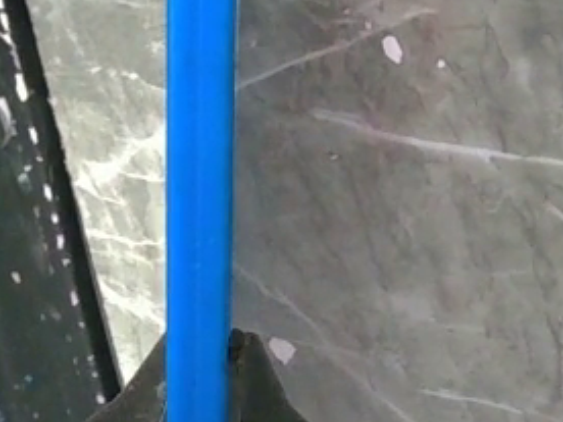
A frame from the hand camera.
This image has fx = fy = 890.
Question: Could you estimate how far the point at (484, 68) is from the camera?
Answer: I'd estimate 25.3 centimeters.

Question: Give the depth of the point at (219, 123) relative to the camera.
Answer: Maybe 7.8 centimeters.

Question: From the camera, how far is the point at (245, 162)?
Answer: About 29.4 centimeters from the camera.

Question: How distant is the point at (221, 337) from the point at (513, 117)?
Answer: roughly 18.5 centimeters

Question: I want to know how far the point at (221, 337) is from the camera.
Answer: 8.4 centimeters or so.

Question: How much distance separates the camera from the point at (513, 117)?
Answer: The point at (513, 117) sits about 25.1 centimeters away.

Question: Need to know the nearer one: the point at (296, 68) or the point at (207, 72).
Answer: The point at (207, 72), I think.

